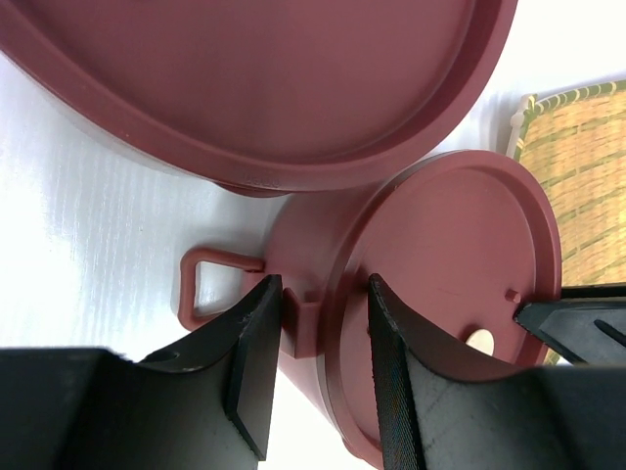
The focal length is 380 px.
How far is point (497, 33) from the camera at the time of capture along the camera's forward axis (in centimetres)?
10.9

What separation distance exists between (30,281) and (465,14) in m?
0.17

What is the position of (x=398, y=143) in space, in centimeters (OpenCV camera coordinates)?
(2.1, -2.4, 10.0)

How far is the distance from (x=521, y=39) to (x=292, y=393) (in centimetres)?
24.9

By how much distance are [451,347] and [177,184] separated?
0.396ft

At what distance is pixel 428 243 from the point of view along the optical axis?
0.15 metres

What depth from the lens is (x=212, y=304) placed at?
17.0 cm

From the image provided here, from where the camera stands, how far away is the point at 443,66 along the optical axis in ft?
0.37

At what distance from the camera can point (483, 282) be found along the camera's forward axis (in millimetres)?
177

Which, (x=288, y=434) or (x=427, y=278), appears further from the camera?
(x=288, y=434)

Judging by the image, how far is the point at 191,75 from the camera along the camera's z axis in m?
0.08

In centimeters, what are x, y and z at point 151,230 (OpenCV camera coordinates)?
(-6.7, -0.2, 15.2)

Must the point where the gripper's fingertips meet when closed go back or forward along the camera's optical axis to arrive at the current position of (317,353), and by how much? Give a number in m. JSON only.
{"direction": "back", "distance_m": 0.018}

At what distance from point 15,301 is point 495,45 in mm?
180

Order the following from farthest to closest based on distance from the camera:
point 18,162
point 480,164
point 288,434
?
point 288,434
point 480,164
point 18,162

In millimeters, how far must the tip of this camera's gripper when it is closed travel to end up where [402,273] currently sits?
33

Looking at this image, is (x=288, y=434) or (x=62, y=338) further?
(x=288, y=434)

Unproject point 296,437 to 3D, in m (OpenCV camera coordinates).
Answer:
(-0.012, 0.110, 0.207)

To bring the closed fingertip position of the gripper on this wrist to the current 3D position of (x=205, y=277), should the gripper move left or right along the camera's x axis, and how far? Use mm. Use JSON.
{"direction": "left", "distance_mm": 50}

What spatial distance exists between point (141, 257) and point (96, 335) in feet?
0.12

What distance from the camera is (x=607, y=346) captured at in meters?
0.18

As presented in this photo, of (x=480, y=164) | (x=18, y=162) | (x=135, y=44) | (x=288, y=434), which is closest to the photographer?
(x=135, y=44)

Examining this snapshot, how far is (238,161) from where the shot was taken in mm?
78

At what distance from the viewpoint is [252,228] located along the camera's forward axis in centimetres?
17.3

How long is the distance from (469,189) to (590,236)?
22.1cm

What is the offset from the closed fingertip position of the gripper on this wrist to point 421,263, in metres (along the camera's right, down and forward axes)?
(0.041, -0.008, 0.005)
